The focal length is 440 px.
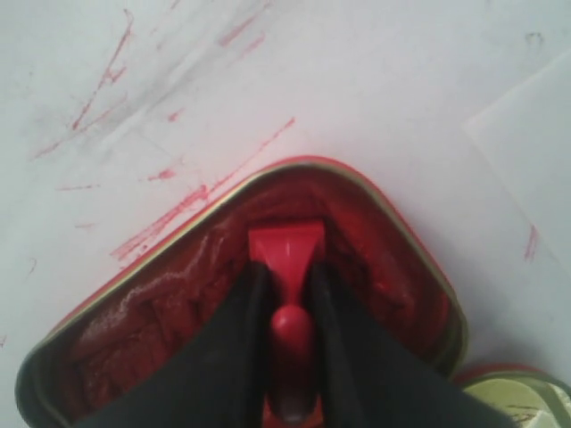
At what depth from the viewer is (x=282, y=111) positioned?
135 mm

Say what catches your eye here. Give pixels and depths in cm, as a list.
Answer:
- white paper (535, 152): 13.5 cm
- red stamp (285, 242): 11.5 cm
- open oval tin (393, 267): 13.5 cm

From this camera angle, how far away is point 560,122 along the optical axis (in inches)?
5.19

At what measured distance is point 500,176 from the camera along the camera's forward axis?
0.137 m

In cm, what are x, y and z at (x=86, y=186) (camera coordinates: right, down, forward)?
(-6.5, -0.3, 14.5)

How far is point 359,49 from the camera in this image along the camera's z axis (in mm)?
130

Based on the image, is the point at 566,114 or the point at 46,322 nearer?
the point at 566,114

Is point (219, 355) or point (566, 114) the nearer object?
point (219, 355)

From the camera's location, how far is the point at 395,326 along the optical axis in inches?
5.56

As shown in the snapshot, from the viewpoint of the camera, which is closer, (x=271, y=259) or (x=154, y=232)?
(x=271, y=259)

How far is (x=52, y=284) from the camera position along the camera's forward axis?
155mm

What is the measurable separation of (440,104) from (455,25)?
0.022m

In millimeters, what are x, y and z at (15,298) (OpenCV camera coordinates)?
(-95, 36, 158)

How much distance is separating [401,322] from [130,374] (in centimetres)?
9.4

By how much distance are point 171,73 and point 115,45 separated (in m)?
0.019

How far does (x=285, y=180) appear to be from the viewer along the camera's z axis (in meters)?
0.134

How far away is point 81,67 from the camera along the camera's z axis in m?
0.136

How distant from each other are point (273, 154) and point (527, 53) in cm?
7.9
